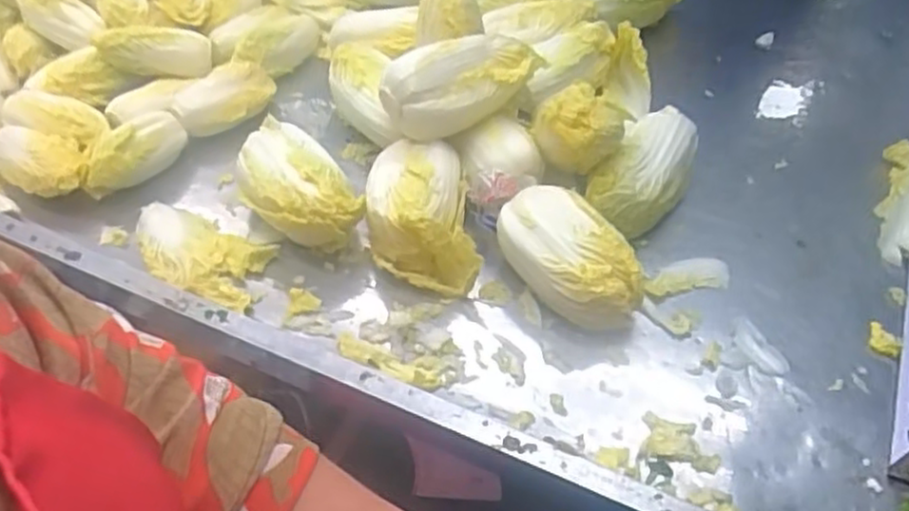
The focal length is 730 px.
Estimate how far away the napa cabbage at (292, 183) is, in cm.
63.7
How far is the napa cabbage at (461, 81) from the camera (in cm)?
64.9
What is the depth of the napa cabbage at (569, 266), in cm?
59.6
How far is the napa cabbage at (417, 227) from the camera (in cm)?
62.1
